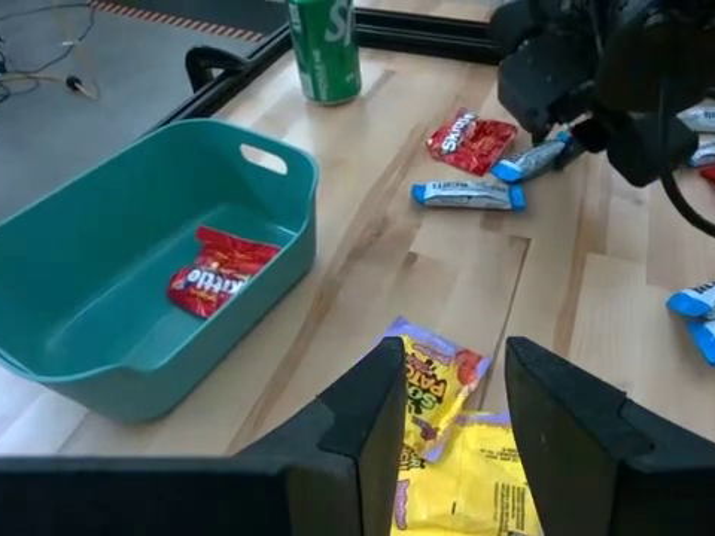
The gripper, to aim squarely at the crinkly yellow packet located at (446,369), must move in the image down.
The TCP must translate sideways to align with the teal bin located at (48,292), by 10 inches left.
Compared with the fingertips, the red packet located at (234,258) sits off to the side by 5 inches left.
For the fingertips to be even with the red packet located at (234,258), the arm must advance 9 inches.
The fingertips would draw level with the crinkly yellow packet located at (446,369) after a forward move of 6 inches.
